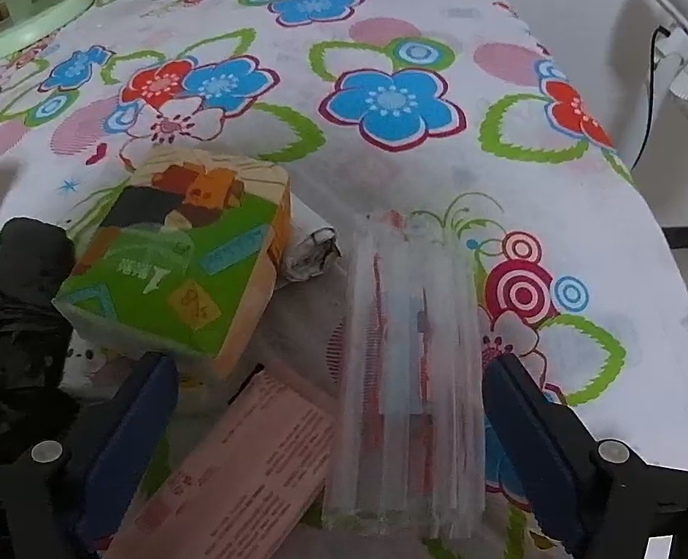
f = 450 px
Of the two, the pink packet at pixel (x=231, y=498) and the spot at pixel (x=239, y=92), the one nearest the camera is the pink packet at pixel (x=231, y=498).
Between the spot at pixel (x=379, y=238) and the black bag at pixel (x=15, y=323), the nearer to the camera turns out to be the black bag at pixel (x=15, y=323).
The black bag at pixel (x=15, y=323) and the pink packet at pixel (x=231, y=498) sit about 9.9cm from each other.
The spot at pixel (x=665, y=64) is at a depth of 43.8cm.
From where the picture was taken, the spot at pixel (x=299, y=511) is about 12.0cm away.
The depth of the spot at pixel (x=186, y=472) is 12.4cm.
Seen from the camera, the spot at pixel (x=440, y=462) lies at a depth of 11.5cm.
